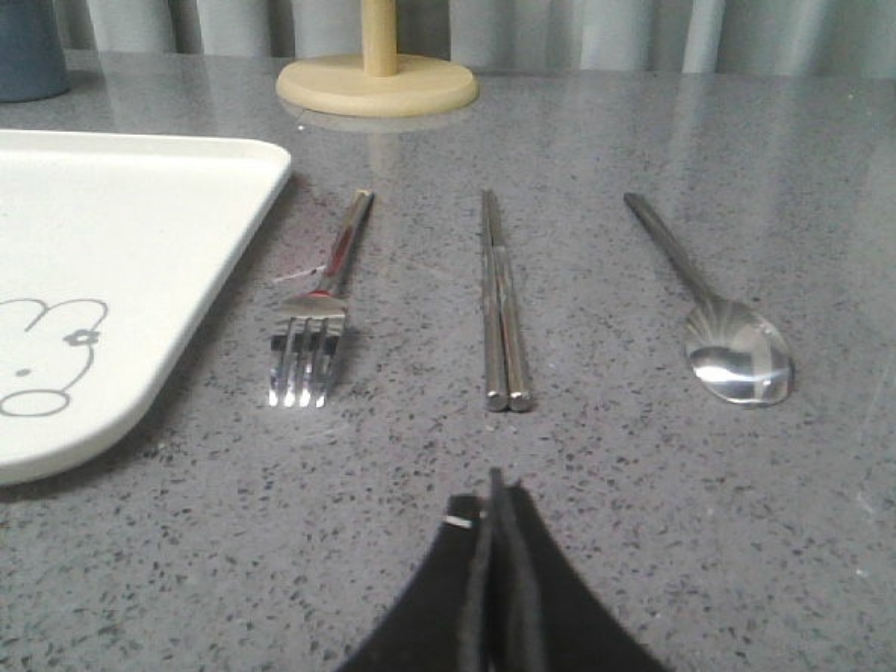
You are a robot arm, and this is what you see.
[request] Is the fork handle seen at 330,279 further left than the gripper is? Format: JSON
[reply] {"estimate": true}
[request] Estimate the left/right move needed to align the gripper with the tray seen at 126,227. [inches] Round it. Format: JSON Positive means right.
[reply] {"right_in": -6}
[request] What is the Euclidean distance from the gripper fingertips to the spoon (inches)? Round it. Format: JSON
[reply] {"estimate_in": 7}
[request] How much farther forward along the gripper's pointing direction is the tray than the fingertips (inches)? Round it. Format: JSON
[reply] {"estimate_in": 9}
[request] How far does the hand have to reach forward to get level with the fork handle seen at 330,279 (inches)? Round it. Format: JSON
[reply] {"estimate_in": 8}
